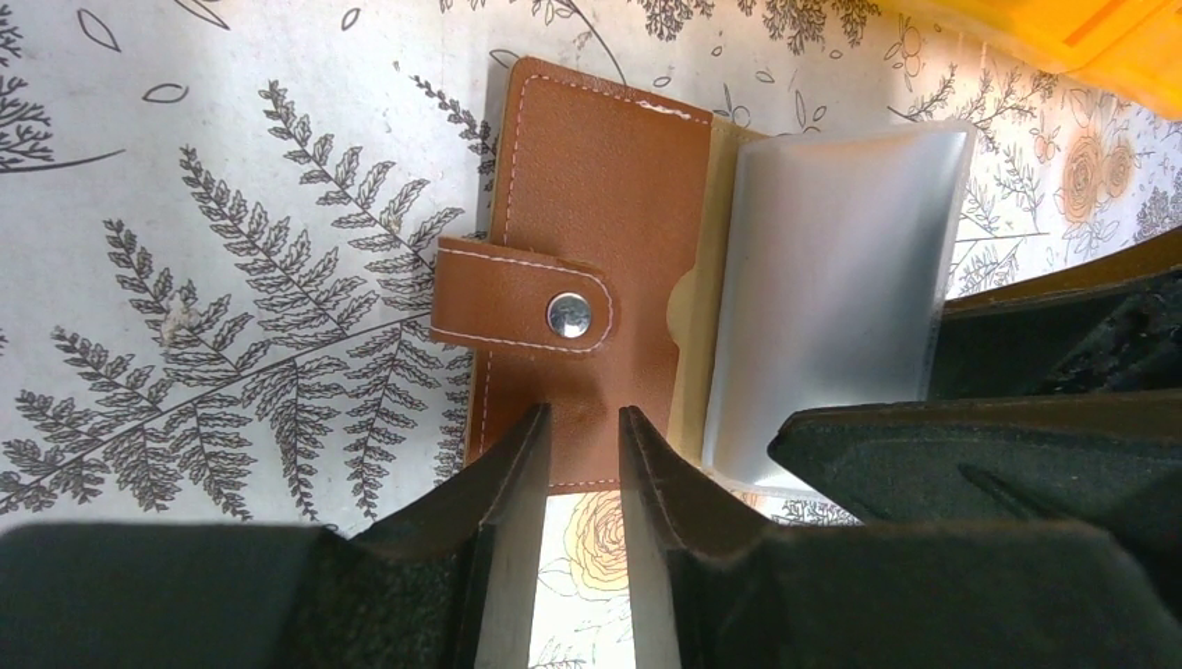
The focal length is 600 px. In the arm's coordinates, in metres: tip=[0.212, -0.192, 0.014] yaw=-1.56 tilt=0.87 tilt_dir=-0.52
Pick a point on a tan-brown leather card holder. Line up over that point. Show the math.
Tan-brown leather card holder: at (618, 156)
Spot straight below the gripper: (575, 411)
Gap right in the picture ≈ 0.010 m
Gap up in the picture ≈ 0.063 m
Picture right, in the arm's axes = (cos(yaw), sin(yaw)) = (cos(-1.56), sin(-1.56)) = (0.011, -1.000)
Picture up, in the arm's axes = (-sin(yaw), cos(yaw)) = (1.000, 0.011)
Move = gap right × picture right + gap up × picture up = 0.010 × (0.011, -1.000) + 0.063 × (1.000, 0.011) = (0.063, -0.009) m
Target = tip + move = (0.212, -0.192) + (0.063, -0.009) = (0.275, -0.201) m
Length of the move = √(0.063² + (-0.009)²) = 0.064 m
Lined up to begin with (within 0.02 m)? 0.064 ≥ 0.02, so no
